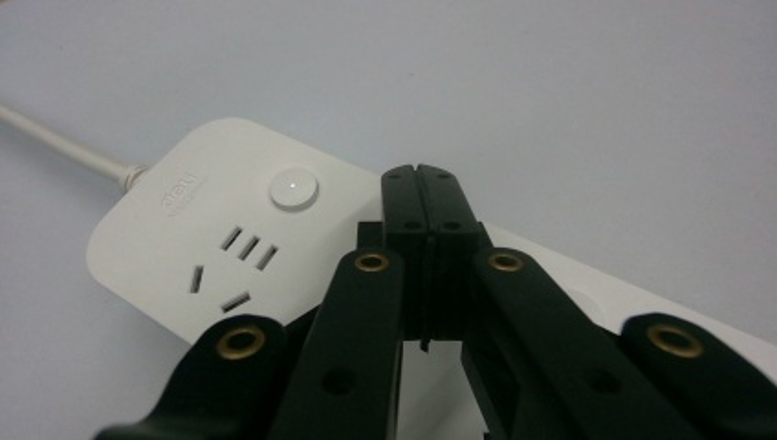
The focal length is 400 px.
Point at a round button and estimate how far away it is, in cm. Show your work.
Position in the image: (295, 184)
Opposite edges: (270, 190), (317, 190)
Size in pixels = 317 - 270 = 47 px
Real size ~ 1.5 cm
Distance = focal length * real size / size in pixels = 400 * 1.5 / 47 = 12.8 cm
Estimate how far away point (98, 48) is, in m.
0.21
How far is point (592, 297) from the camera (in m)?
0.10
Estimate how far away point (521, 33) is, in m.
0.21
